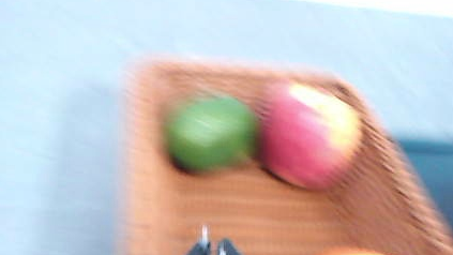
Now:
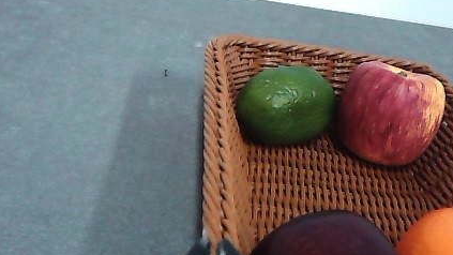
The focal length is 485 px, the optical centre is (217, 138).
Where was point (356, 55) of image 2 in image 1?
[281, 75]
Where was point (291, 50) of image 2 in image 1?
[219, 74]
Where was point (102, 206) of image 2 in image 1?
out of view
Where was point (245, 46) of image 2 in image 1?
[174, 73]
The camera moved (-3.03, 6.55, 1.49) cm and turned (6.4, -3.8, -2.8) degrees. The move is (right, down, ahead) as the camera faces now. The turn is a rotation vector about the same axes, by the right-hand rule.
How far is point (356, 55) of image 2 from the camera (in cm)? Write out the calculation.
In image 1: (281, 75)
Lens distortion: small
Corrected for the turn = (281, 75) rotated by (-6.4, 3.8, 2.8) degrees = (315, 133)
Disparity in y = 133 - 55 = 78 px
Pixels from centre = 133 - 138 = -5 px
Depth = (focal length * move down - pixels from centre * move ahead) / disparity = (485 * 6.55 - (-5) * 1.49) / 78 = (3176.75 - (-7.45)) / 78 = 3184.2 / 78 = 40.8 cm
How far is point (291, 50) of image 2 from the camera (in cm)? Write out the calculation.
In image 1: (219, 74)
Lens distortion: small
Corrected for the turn = (219, 74) rotated by (-6.4, 3.8, 2.8) degrees = (253, 129)
Disparity in y = 129 - 50 = 79 px
Pixels from centre = 129 - 138 = -9 px
Depth = (focal length * move down - pixels from centre * move ahead) / disparity = (485 * 6.55 - (-9) * 1.49) / 79 = (3176.75 - (-13.41)) / 79 = 3190.16 / 79 = 40.4 cm
